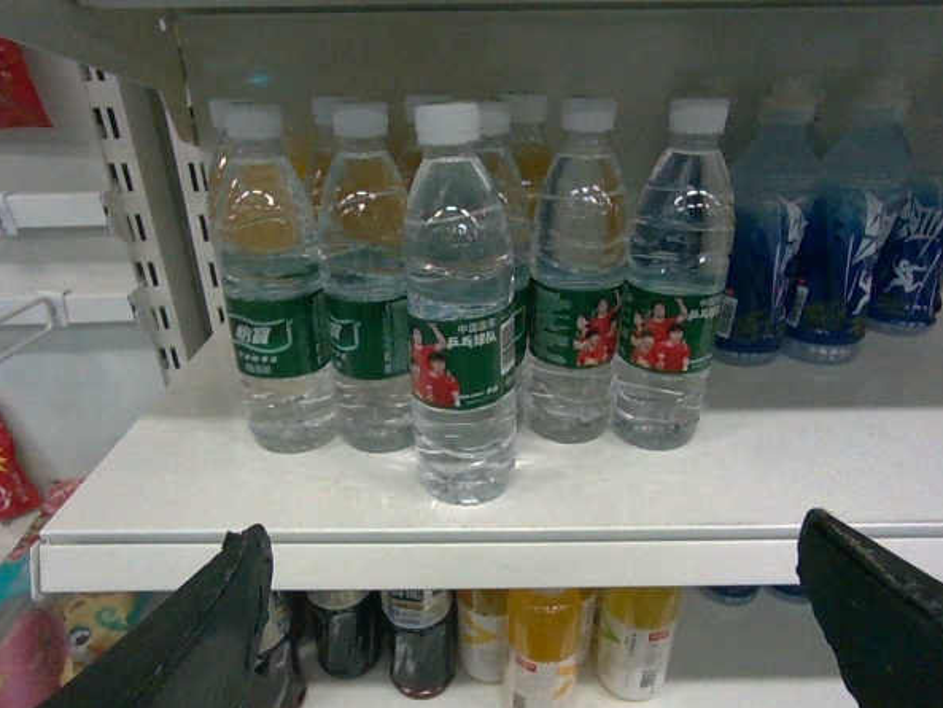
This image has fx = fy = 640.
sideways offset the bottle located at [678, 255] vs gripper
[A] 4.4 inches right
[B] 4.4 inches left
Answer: A
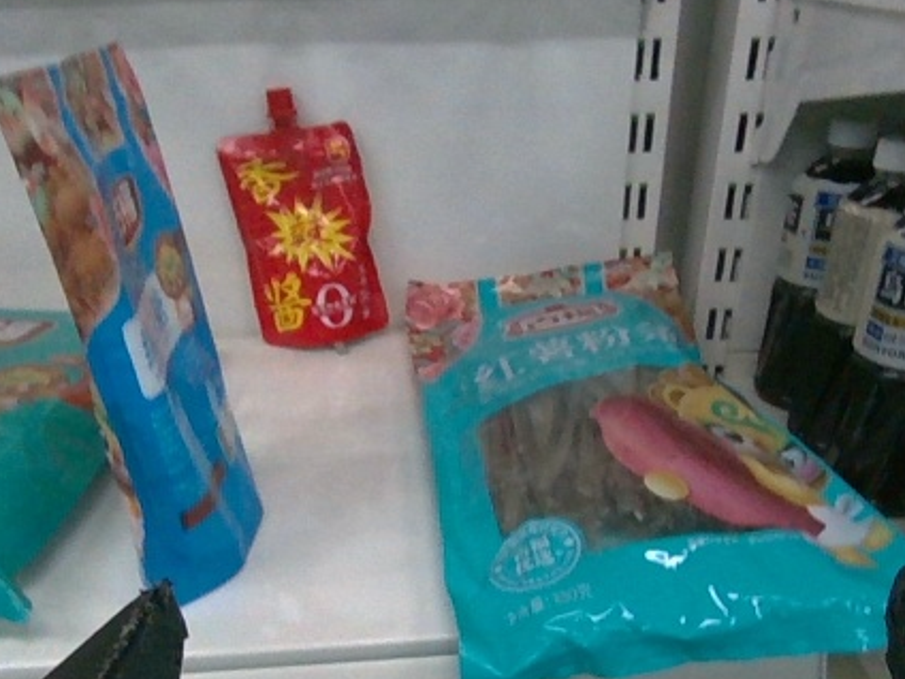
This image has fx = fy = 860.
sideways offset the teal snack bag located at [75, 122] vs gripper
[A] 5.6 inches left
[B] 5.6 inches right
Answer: A
